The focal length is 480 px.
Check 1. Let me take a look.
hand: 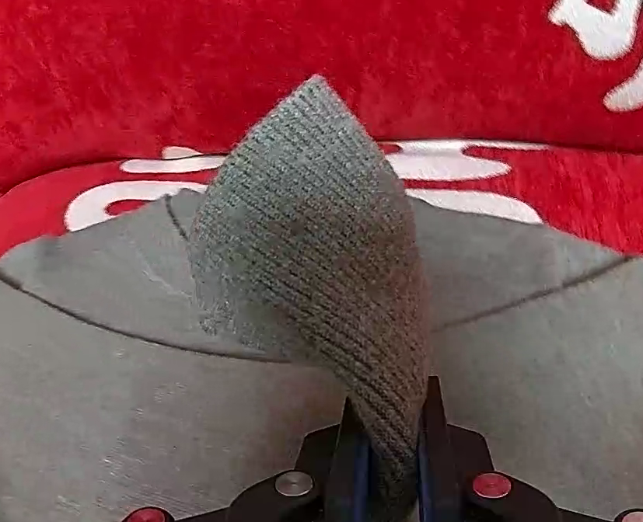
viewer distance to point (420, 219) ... 25.6 centimeters
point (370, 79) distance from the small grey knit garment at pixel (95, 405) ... 23.2 centimeters
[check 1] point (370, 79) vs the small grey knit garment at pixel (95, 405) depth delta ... 4.9 centimeters
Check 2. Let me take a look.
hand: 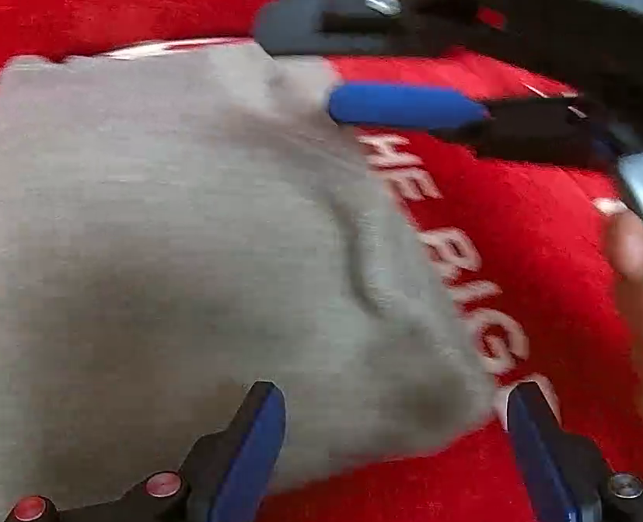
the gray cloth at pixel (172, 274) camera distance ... 16.5 centimeters
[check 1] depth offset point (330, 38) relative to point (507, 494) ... 18.0 centimeters
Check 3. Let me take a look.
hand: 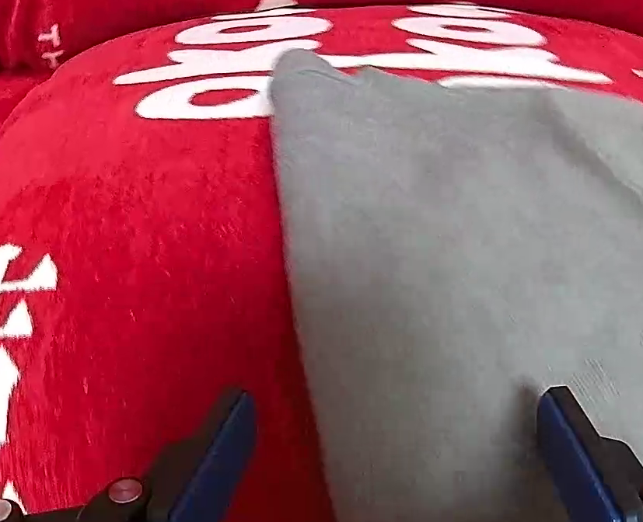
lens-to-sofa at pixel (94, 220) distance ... 23.2 centimeters
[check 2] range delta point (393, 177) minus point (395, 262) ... 9.9 centimeters
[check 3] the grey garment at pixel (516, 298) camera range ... 14.3 centimeters
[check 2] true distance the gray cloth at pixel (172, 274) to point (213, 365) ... 3.7 centimeters
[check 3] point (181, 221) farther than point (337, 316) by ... 7.6 centimeters
